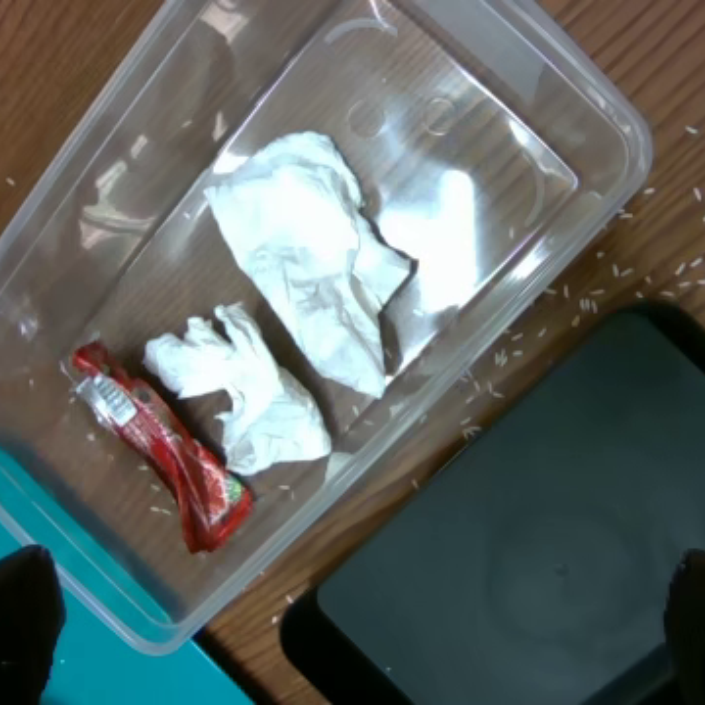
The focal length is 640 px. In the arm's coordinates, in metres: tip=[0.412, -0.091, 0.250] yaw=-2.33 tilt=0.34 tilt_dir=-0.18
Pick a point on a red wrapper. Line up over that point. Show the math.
Red wrapper: pixel (134, 412)
Where the gripper would land: (439, 378)
Offset right in the picture: about -0.179 m
Offset up in the picture: about -0.041 m
Picture right, in the arm's axes = (cos(yaw), sin(yaw)) = (cos(-2.33), sin(-2.33)) = (-0.688, -0.725)
Picture up, in the arm's axes = (-sin(yaw), cos(yaw)) = (0.725, -0.688)
Move = offset right * picture right + offset up * picture up = -0.179 * (-0.688, -0.725) + (-0.041) * (0.725, -0.688) = (0.093, 0.158) m
New position = tip + move = (0.412, -0.091) + (0.093, 0.158) = (0.505, 0.067) m
Length of the move = sqrt(0.093^2 + 0.158^2) = 0.183 m
Lined up before moving (within 0.02 m)? 0.183 >= 0.02, so no
